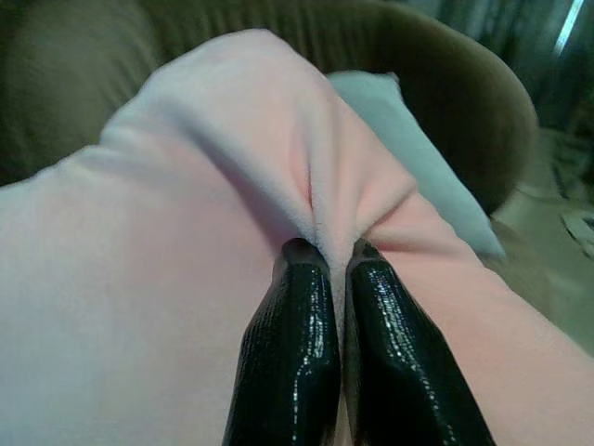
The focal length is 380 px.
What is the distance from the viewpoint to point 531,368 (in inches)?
3.94

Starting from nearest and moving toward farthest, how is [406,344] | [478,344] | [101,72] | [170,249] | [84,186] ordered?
[406,344] < [478,344] < [170,249] < [84,186] < [101,72]

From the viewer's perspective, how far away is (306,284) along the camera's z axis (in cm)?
7.1

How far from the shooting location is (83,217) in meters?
0.142

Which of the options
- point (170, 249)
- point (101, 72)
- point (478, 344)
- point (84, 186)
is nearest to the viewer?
point (478, 344)

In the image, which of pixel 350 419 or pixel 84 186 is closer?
pixel 350 419

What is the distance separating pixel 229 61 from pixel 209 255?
0.085 metres

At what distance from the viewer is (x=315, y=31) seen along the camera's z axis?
72.1 centimetres

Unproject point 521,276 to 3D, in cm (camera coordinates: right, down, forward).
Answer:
(32.3, 8.1, 53.0)

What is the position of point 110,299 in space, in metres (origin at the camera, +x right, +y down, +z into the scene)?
(-0.057, 0.025, 0.117)

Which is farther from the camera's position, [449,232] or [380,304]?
[449,232]

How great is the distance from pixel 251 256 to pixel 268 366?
5.5 centimetres

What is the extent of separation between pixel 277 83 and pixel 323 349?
105 millimetres

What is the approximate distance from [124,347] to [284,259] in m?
0.058

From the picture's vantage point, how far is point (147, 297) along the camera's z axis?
0.115 meters

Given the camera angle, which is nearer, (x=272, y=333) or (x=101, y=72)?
(x=272, y=333)

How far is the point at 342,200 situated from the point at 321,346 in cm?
4.4

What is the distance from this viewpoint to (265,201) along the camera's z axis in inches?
4.22

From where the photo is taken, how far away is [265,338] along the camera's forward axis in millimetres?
64

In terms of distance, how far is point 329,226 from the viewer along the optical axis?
0.291 ft

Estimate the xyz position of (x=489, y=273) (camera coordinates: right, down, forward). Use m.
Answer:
(0.069, 0.019, 0.131)

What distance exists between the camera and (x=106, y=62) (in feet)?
1.751

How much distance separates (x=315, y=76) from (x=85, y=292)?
0.370ft
